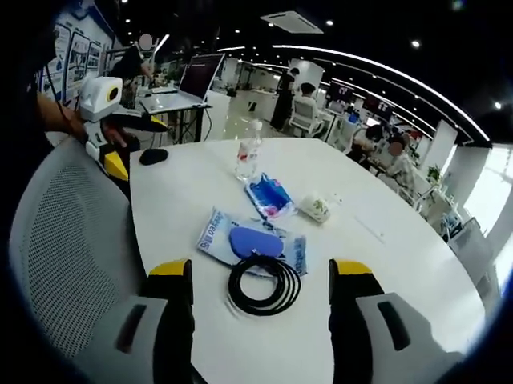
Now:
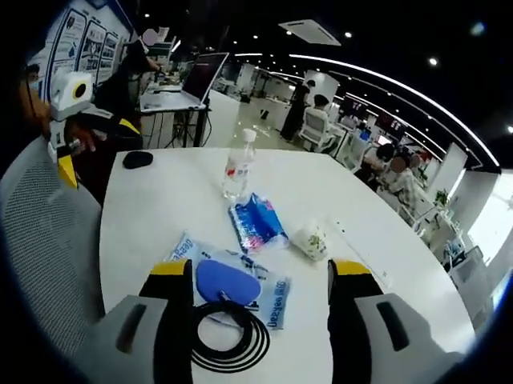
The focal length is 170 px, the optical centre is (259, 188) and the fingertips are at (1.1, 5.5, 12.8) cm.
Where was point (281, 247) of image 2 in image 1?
[292, 213]
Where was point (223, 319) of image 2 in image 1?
[258, 272]
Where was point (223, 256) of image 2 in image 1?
[249, 223]
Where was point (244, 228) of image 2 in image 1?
[260, 201]
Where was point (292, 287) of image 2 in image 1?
[307, 243]
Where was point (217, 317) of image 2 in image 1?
[253, 270]
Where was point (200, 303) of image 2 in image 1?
[238, 261]
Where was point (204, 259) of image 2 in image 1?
[234, 227]
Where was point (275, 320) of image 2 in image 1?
[299, 267]
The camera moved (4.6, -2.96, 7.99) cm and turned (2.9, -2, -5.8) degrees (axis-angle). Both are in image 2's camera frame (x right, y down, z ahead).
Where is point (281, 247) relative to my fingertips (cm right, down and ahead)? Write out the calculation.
In image 1: (292, 213)
Lens distortion: too large to triangulate
Depth ≈ 35.2 cm
Right of the camera ≈ 4.8 cm
Down from the camera ≈ 12.8 cm
From the fingertips = (right, down, depth) - fingertips = (4.8, 12.8, 35.2) - (1.1, 5.5, 12.8) = (3.7, 7.3, 22.4) cm
Between the fingers? no
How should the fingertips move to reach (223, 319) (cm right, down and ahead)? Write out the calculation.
In image 1: (258, 272)
Lens distortion: too large to triangulate
Depth ≈ 18.6 cm
Right of the camera ≈ -5.3 cm
Down from the camera ≈ 18.9 cm
From the fingertips = (right, down, depth) - fingertips = (-5.3, 18.9, 18.6) - (1.1, 5.5, 12.8) = (-6.4, 13.4, 5.8) cm
Between the fingers? no
